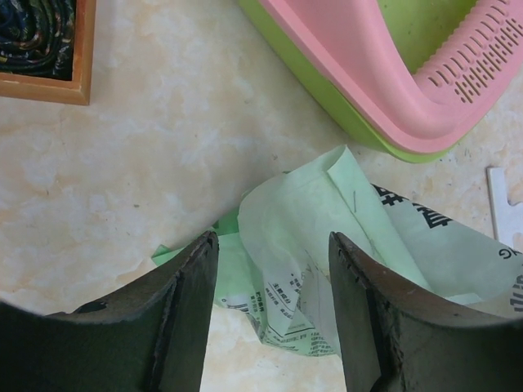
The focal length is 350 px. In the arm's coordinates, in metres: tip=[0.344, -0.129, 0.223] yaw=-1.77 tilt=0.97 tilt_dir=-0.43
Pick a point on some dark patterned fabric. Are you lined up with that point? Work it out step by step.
Dark patterned fabric: pixel (8, 36)
Spot straight below the gripper: (206, 229)
Gap right in the picture ≈ -0.148 m
Gap up in the picture ≈ 0.135 m
Picture right, in the arm's axes = (cos(yaw), sin(yaw)) = (cos(-1.77), sin(-1.77)) = (-0.198, -0.980)
Picture up, in the arm's axes = (-sin(yaw), cos(yaw)) = (0.980, -0.198)
Move = gap right × picture right + gap up × picture up = -0.148 × (-0.198, -0.980) + 0.135 × (0.980, -0.198) = (0.162, 0.118) m
Target = tip + move = (0.344, -0.129) + (0.162, 0.118) = (0.506, -0.011) m
Length of the move = √(0.162² + 0.118²) = 0.200 m
Lined up (within 0.02 m)? 0.200 ≥ 0.02, so no
